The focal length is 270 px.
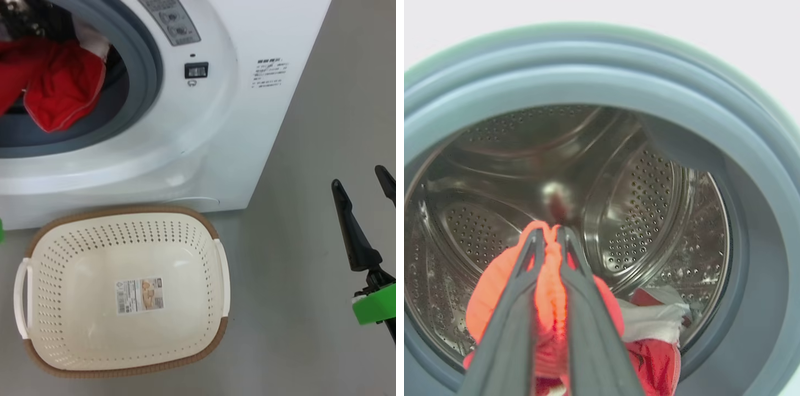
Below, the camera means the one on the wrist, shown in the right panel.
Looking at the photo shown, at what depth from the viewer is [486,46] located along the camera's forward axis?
0.11 metres

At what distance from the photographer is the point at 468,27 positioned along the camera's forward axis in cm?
10.1

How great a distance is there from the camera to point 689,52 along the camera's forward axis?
0.12m

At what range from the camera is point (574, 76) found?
4.48 inches

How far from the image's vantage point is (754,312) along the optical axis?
0.21 m

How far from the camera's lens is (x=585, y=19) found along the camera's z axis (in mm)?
109

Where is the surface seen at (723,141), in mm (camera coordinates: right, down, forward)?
(56, -26, 136)

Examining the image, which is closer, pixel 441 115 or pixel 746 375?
pixel 441 115

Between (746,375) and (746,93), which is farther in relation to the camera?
(746,375)

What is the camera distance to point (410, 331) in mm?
221

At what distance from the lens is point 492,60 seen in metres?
0.11

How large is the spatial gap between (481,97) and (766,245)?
180mm

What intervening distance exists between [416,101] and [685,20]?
0.400ft

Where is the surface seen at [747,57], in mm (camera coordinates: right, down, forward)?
(63, -62, 126)

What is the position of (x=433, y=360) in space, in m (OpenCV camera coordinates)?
(-0.163, 0.162, 0.237)

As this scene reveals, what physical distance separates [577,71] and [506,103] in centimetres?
3.4

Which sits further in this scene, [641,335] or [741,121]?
[641,335]

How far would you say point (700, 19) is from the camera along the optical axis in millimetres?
117

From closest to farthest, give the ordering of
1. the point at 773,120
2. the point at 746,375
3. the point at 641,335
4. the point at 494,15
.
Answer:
the point at 494,15 < the point at 773,120 < the point at 746,375 < the point at 641,335

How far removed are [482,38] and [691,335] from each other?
0.30 metres

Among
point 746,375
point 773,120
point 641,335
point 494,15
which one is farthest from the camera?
point 641,335

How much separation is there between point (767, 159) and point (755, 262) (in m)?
0.09

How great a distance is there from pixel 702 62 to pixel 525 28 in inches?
3.07
